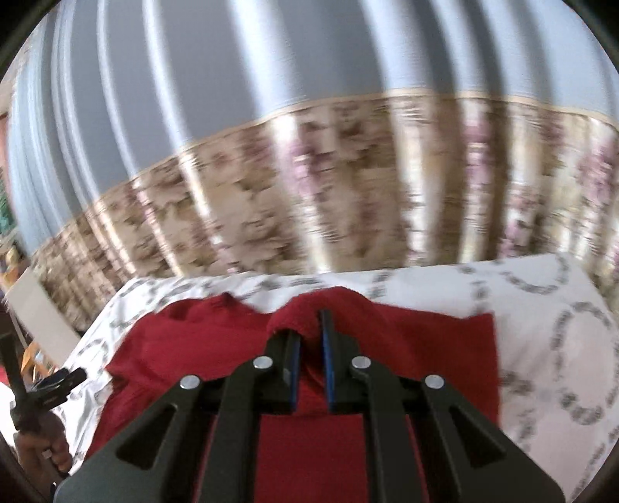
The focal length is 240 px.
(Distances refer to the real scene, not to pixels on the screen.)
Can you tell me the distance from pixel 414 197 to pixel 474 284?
175 mm

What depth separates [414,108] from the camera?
0.277 meters

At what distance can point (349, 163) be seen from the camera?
0.438 metres

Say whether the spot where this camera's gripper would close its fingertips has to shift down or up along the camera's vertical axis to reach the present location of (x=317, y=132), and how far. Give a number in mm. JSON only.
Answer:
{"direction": "up", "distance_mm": 229}

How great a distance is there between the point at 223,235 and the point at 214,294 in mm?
169

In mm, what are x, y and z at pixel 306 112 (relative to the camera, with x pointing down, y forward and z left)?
(-219, 323, 5)

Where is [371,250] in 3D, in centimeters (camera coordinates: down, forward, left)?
(-1.0, 56.5, -14.8)

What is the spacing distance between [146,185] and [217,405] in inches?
25.52

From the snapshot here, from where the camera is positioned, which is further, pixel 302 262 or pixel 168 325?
pixel 302 262

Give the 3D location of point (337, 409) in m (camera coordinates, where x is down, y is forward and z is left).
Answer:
(0.049, 0.063, -0.009)

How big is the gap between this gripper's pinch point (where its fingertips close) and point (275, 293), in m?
0.226

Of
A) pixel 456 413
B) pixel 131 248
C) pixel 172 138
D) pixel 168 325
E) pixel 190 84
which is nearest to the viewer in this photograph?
pixel 456 413

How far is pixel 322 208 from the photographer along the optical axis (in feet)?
1.335

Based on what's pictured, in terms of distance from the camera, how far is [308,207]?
1.359 ft

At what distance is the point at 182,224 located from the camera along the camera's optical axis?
1.987 feet

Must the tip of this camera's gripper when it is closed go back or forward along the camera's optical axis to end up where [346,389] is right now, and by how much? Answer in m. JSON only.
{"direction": "back", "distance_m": 0.061}

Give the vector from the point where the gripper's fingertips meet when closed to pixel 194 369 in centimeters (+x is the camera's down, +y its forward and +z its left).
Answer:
(9.2, 9.1, 13.0)

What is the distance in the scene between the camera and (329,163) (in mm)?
370

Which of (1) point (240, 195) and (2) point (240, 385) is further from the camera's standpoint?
(1) point (240, 195)

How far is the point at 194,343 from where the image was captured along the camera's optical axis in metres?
0.254

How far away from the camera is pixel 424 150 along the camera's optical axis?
12.17 inches

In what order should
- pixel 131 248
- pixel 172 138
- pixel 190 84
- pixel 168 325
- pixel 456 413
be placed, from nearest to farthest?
pixel 456 413
pixel 168 325
pixel 190 84
pixel 172 138
pixel 131 248

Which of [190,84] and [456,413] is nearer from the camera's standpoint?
[456,413]

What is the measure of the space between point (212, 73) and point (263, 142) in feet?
0.623

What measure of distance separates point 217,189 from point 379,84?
38.1cm

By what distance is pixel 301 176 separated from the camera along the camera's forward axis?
15.08 inches

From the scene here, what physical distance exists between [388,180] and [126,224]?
2.532 ft
